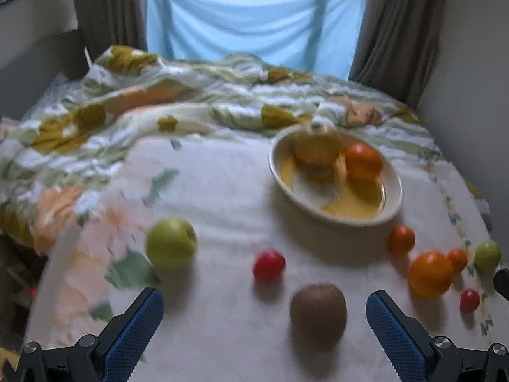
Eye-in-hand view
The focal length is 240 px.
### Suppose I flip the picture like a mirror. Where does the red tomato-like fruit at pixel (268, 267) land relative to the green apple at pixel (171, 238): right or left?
Left

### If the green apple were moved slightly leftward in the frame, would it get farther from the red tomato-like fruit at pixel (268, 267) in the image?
Yes

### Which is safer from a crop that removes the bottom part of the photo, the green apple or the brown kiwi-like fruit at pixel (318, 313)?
The green apple

